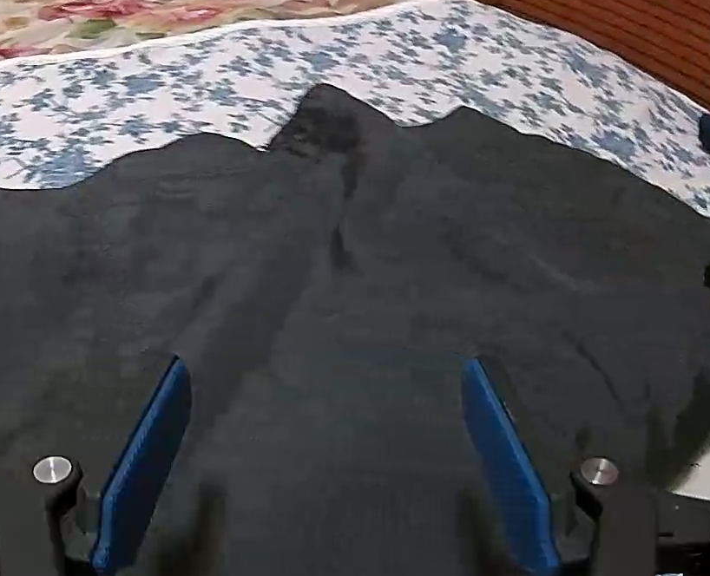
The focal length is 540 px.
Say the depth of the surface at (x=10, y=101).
16.5 in

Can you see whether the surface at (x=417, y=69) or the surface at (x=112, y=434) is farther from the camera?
The surface at (x=417, y=69)

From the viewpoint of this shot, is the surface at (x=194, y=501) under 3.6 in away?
No

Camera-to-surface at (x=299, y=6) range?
31.7 in

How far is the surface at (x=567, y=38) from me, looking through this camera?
29.0 in

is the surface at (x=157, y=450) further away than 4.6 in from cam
No

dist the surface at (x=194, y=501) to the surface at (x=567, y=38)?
32.7 in

